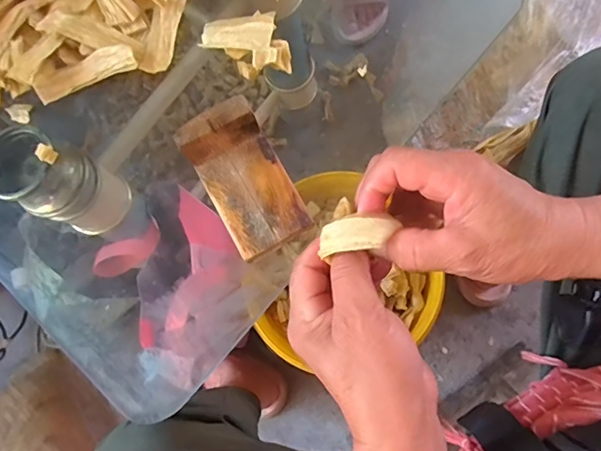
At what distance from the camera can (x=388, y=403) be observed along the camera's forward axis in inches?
9.33

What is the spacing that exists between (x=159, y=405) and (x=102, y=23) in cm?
33.9

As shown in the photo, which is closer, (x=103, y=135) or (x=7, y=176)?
(x=7, y=176)

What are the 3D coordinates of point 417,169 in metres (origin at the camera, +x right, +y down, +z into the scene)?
(0.062, -0.030, 0.247)

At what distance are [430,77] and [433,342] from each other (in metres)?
0.51

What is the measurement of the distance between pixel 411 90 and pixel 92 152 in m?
0.72

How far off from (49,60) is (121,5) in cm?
8.2

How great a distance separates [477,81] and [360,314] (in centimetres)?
60.9

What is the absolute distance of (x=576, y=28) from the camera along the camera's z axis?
63.3 cm

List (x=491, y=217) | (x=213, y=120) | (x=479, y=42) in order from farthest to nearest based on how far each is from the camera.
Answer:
(x=479, y=42) → (x=213, y=120) → (x=491, y=217)

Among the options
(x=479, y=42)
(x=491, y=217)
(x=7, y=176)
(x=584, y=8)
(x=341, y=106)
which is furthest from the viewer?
(x=341, y=106)

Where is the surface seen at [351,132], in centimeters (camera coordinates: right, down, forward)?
(9.6, -17.7, 89.4)

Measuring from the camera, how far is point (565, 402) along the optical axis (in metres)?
0.32

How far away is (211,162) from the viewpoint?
0.38 m

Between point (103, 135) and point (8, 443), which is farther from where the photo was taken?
point (103, 135)

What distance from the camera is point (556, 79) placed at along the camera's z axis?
0.43 meters

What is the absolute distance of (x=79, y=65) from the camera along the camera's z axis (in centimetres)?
43.0

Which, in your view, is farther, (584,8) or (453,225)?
(584,8)

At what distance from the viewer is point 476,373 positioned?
0.77m

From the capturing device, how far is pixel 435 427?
9.95 inches

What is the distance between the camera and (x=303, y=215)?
1.211ft

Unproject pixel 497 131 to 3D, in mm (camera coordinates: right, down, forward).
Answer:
(261, -124, 622)

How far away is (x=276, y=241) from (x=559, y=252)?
0.20m
